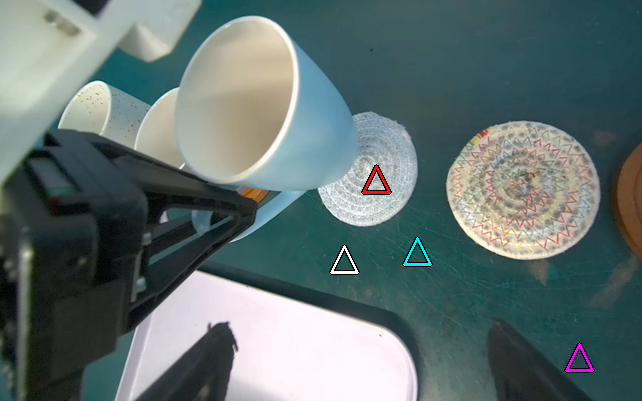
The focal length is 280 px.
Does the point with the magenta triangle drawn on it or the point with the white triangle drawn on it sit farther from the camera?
point with the white triangle drawn on it
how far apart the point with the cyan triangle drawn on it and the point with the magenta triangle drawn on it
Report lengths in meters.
0.125
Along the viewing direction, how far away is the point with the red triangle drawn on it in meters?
0.265
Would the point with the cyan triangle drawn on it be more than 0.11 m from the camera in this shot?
yes
